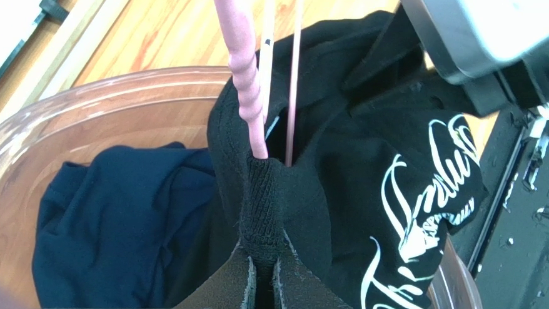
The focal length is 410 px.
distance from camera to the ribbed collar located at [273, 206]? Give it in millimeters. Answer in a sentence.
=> The depth of the ribbed collar located at [273, 206] is 120 mm.
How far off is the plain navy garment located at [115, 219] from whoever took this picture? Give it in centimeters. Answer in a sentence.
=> The depth of the plain navy garment located at [115, 219] is 33.9 cm.
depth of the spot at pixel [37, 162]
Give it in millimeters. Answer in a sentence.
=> The spot at pixel [37, 162] appears at a camera distance of 314 mm.
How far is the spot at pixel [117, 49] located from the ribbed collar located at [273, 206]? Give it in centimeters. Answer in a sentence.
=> The distance from the spot at pixel [117, 49] to the ribbed collar located at [273, 206] is 37.5 cm.
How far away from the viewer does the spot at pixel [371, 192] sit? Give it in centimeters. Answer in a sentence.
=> The spot at pixel [371, 192] lies at roughly 24.0 cm from the camera.
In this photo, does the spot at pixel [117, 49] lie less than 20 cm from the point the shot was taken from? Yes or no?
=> no
